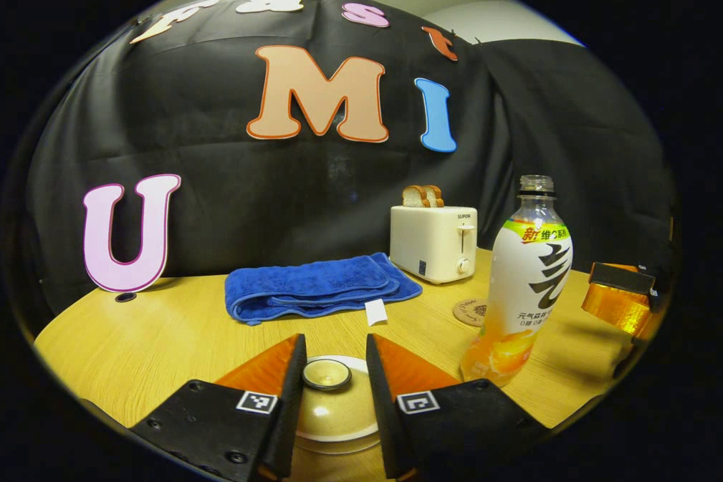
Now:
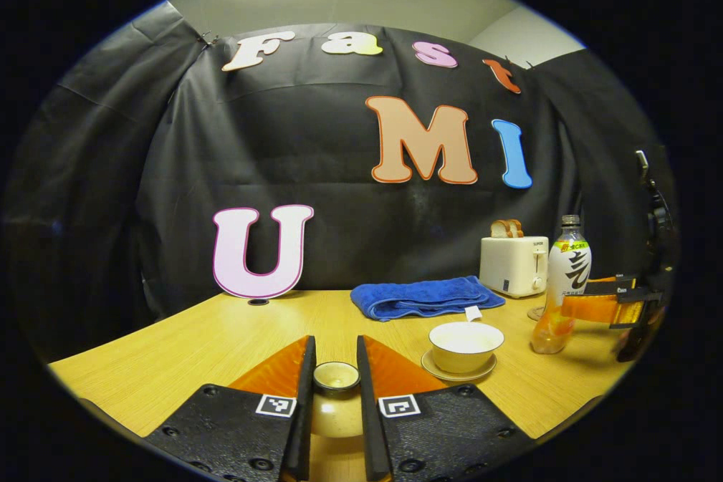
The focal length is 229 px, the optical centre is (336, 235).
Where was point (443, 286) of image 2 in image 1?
[340, 269]
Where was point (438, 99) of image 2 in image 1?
[352, 52]
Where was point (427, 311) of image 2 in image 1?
[311, 310]
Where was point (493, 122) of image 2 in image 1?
[416, 80]
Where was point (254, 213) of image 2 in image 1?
[119, 189]
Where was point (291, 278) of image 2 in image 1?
[157, 266]
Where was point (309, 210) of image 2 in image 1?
[176, 180]
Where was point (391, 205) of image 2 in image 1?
[273, 167]
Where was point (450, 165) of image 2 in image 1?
[353, 120]
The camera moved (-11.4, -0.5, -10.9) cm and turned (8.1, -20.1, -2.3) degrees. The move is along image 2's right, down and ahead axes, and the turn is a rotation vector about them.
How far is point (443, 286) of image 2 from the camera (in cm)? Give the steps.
Match in image 1: (340, 269)
Lens distortion: too large to triangulate
Depth by eye ≈ 52.7 cm
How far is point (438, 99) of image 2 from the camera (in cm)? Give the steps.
Match in image 1: (352, 52)
Lens distortion: too large to triangulate
Depth by eye ≈ 60.0 cm
